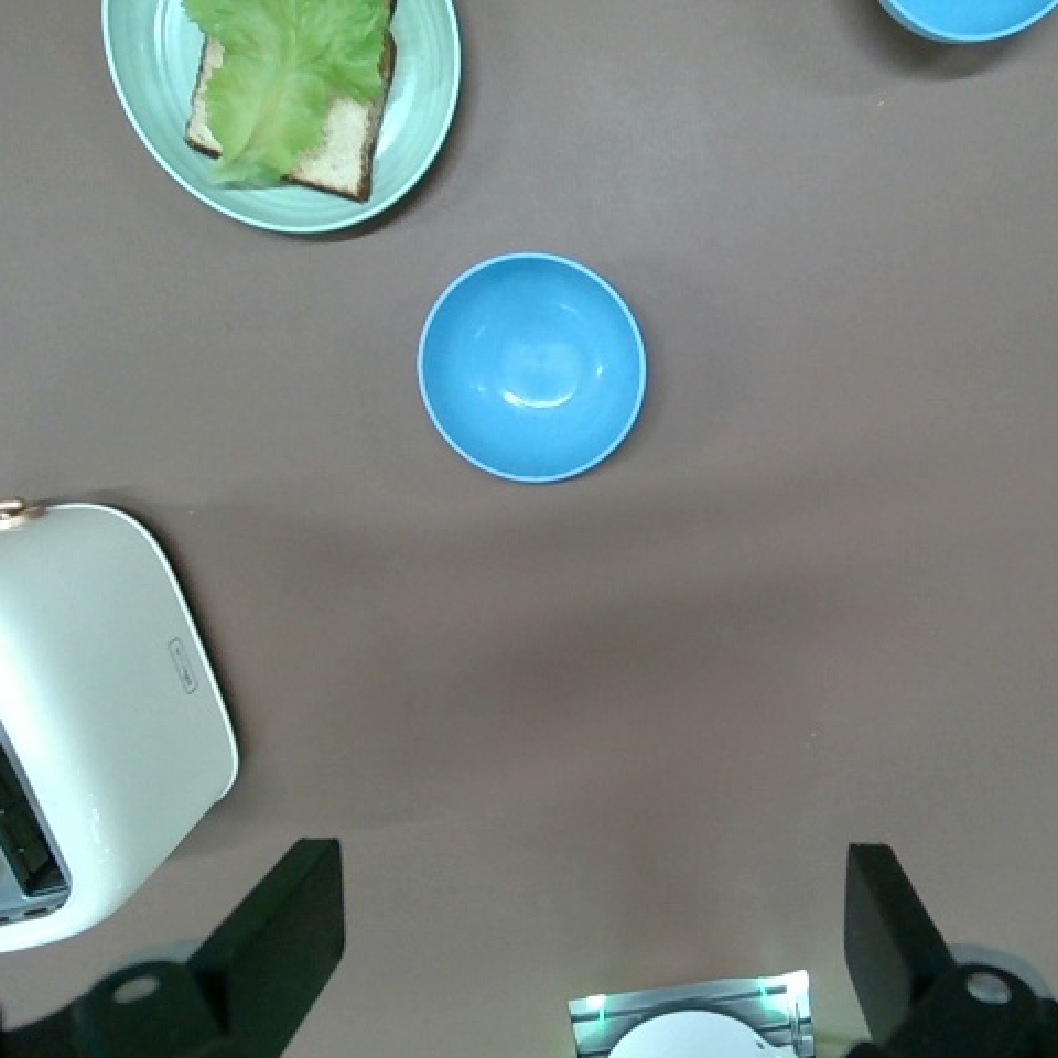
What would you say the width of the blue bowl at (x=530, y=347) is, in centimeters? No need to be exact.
14 cm
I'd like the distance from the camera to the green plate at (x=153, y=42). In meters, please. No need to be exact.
0.49 m
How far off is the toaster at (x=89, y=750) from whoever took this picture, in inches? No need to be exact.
18 in
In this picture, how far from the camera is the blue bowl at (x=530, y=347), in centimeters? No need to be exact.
55 cm
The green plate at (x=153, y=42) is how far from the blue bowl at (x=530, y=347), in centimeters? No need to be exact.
27 cm
